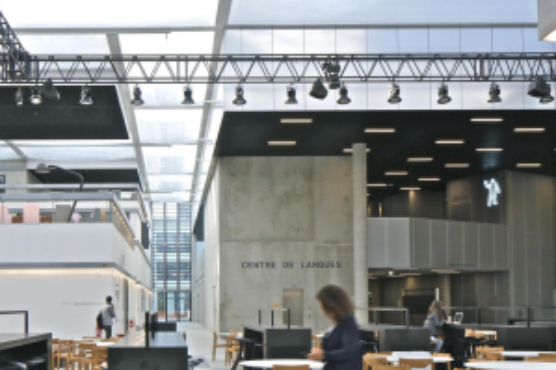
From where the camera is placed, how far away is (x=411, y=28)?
1806 centimetres

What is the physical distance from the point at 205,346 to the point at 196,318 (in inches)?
1183

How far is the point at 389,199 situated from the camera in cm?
3919

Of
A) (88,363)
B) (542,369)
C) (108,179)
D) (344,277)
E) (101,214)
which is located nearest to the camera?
(542,369)

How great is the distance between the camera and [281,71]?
19.6m

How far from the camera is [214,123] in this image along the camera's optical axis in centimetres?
2467

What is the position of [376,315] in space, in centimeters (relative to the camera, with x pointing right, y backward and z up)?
(440, -4022, -589)

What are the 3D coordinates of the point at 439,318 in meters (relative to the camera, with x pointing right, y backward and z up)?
(2.71, -15.18, -2.27)

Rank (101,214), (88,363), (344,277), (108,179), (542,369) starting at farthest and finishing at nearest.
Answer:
(108,179), (344,277), (101,214), (88,363), (542,369)

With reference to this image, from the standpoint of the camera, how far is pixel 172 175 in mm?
39263

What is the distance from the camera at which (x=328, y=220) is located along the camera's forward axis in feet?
90.0

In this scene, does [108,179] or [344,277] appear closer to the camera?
[344,277]

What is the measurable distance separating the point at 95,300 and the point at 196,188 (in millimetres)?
21867

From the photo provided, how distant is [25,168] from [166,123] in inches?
332

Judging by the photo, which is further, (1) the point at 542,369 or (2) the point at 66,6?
(2) the point at 66,6

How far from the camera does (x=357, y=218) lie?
1059 inches

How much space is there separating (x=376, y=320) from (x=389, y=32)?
69.2ft

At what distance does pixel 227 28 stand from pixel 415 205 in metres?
21.9

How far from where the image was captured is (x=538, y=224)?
32769mm

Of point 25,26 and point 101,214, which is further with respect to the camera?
point 101,214

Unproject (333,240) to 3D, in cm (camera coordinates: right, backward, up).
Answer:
(168, -2737, -173)

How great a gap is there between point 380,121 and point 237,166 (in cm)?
645

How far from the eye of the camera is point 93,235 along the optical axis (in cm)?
2088
